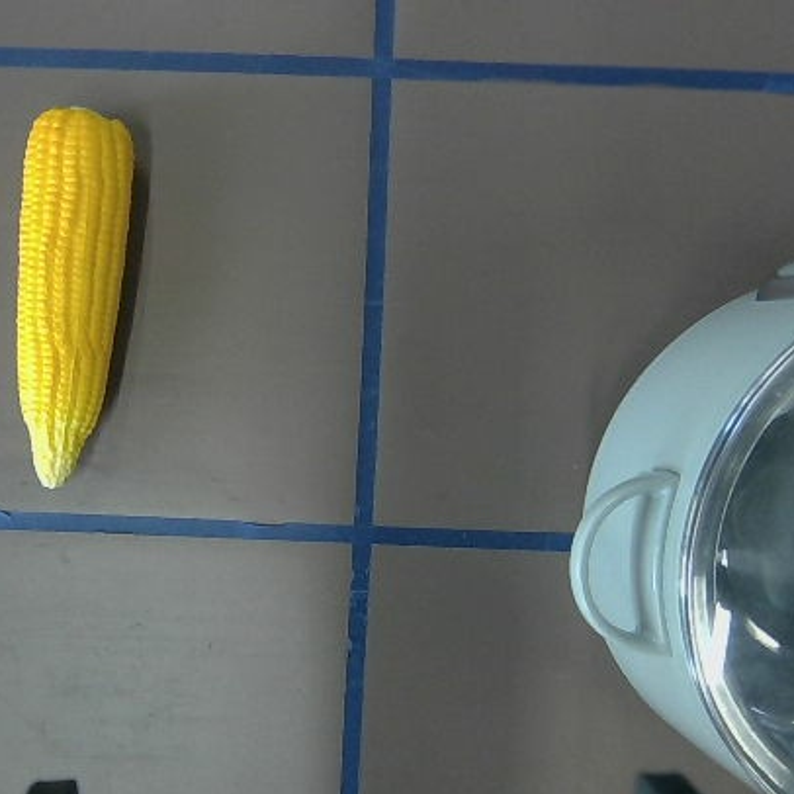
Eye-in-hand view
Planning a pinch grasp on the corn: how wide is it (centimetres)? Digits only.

5

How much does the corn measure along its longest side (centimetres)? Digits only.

18

